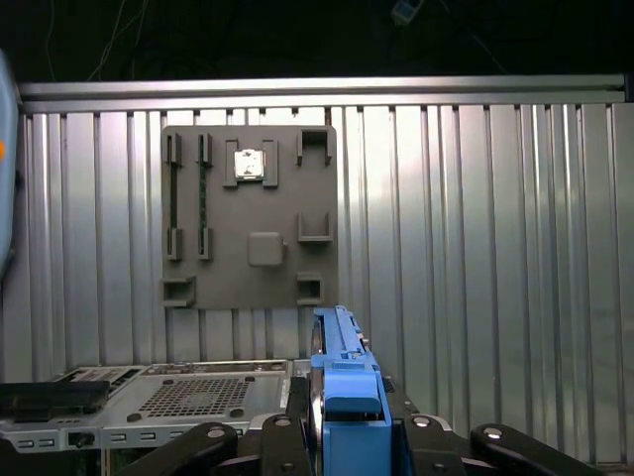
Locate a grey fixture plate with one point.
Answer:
[249,212]

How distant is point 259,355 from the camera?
0.47 metres

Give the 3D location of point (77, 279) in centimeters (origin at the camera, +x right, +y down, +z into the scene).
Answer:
(-28.3, 4.3, 45.9)

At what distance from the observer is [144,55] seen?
4.233 ft

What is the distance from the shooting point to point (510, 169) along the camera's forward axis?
0.48 m

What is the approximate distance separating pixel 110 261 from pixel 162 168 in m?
0.13

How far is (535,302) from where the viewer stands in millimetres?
481

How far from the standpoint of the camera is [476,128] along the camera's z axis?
0.48m

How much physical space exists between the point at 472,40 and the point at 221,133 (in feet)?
4.04

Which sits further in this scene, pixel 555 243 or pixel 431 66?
pixel 431 66

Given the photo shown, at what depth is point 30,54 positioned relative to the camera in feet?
4.20

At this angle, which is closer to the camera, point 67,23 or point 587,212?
point 587,212

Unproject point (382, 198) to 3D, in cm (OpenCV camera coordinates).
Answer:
(8.0, -5.4, 47.7)

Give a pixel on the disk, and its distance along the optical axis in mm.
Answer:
(342, 381), 119 mm

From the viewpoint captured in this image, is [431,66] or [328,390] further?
[431,66]

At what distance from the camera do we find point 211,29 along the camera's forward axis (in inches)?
51.02

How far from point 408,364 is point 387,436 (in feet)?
1.26

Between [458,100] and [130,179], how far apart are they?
41.1 cm

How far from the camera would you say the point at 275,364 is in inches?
17.43
